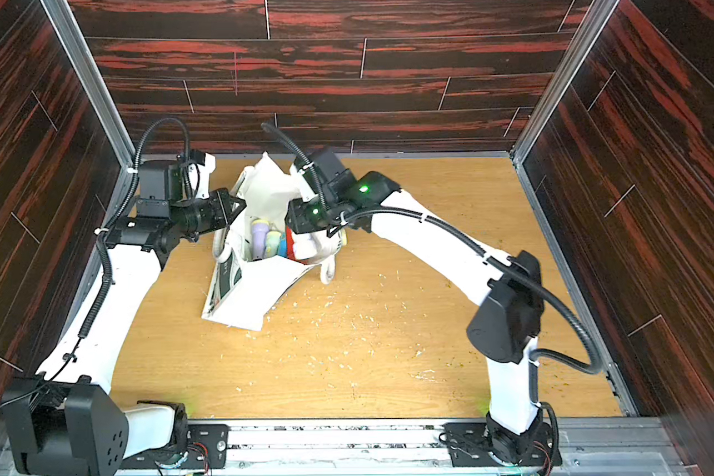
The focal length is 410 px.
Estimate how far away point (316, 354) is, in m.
0.86
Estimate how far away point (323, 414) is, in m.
0.79
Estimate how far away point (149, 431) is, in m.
0.58
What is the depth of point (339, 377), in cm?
83.2
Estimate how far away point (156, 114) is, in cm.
110.3
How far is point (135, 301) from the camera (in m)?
0.51
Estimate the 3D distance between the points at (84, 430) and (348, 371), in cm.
55.7
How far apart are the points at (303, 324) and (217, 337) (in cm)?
19.0
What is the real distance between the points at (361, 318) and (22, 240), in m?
0.71
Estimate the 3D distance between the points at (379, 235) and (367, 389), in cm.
40.6
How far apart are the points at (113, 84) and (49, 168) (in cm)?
29.2
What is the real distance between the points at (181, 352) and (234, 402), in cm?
15.6
